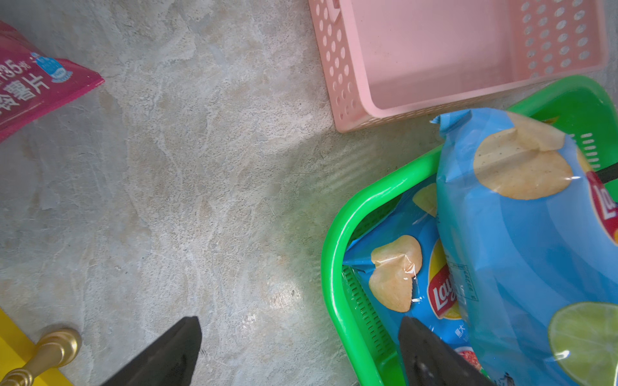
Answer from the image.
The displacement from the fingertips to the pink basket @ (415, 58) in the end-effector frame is 14.6 cm right, 11.5 cm up and 26.1 cm forward.
